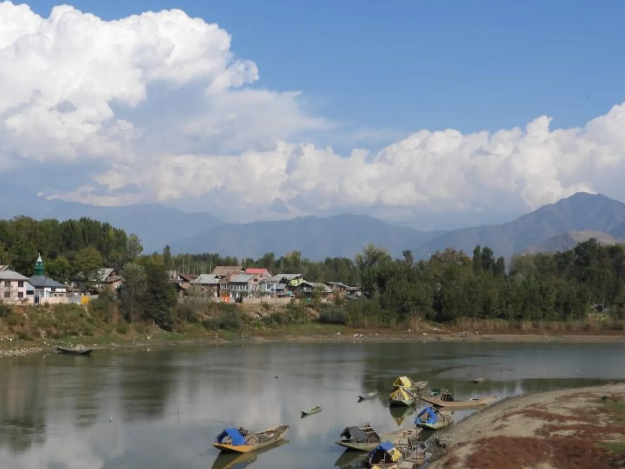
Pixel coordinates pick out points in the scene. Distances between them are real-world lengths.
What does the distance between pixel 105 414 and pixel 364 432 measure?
1500 cm

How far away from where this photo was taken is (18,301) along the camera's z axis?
75.9 m

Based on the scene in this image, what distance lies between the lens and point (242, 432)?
33.9 meters

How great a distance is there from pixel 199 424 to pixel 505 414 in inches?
630

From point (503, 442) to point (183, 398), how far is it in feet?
71.6

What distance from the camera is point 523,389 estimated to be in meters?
53.2

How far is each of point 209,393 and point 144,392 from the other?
13.6 feet

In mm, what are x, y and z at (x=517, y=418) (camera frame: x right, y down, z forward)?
(10180, 9166, 38049)

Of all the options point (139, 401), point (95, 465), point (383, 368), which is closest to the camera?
point (95, 465)

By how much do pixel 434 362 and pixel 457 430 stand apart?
32087 millimetres

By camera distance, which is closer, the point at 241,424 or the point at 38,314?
the point at 241,424

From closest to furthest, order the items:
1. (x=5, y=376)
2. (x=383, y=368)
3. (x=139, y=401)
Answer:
(x=139, y=401) → (x=5, y=376) → (x=383, y=368)

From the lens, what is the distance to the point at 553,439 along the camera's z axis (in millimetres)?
32906

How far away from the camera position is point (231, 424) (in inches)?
1533

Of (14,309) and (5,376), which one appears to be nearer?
(5,376)

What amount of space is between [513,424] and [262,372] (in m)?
27.3

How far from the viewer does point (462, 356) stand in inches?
2983

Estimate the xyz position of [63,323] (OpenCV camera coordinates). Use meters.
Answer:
(-24.97, 8.96, 75.29)

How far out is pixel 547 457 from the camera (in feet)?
98.1

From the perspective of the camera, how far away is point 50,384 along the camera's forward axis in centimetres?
5021

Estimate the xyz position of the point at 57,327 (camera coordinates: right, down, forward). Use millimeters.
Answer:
(-25215, 9222, 74137)

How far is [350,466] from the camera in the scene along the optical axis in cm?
3084

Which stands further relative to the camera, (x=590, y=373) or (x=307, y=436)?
(x=590, y=373)
